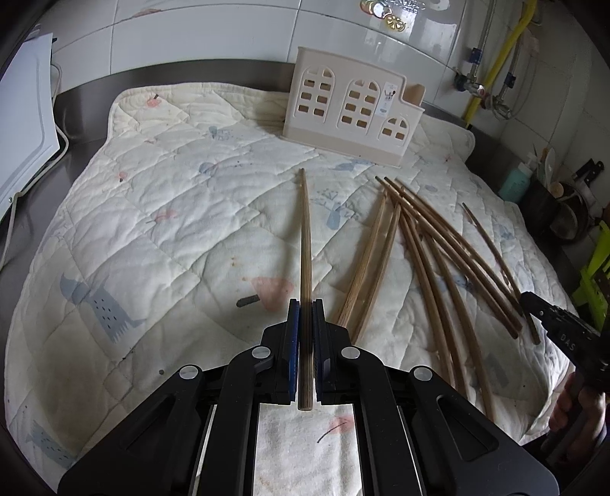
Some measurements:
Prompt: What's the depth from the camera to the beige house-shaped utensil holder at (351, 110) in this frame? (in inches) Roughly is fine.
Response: Approximately 11 in.

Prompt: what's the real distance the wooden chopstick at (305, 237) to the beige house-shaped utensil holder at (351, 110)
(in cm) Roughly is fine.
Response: 21 cm

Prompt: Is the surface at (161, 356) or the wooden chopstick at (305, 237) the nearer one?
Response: It looks like the surface at (161, 356) is nearer.

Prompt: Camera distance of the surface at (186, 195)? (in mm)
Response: It's roughly 192 mm from the lens.

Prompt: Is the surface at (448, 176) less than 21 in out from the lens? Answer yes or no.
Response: yes

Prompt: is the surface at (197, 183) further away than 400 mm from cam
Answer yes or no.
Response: no

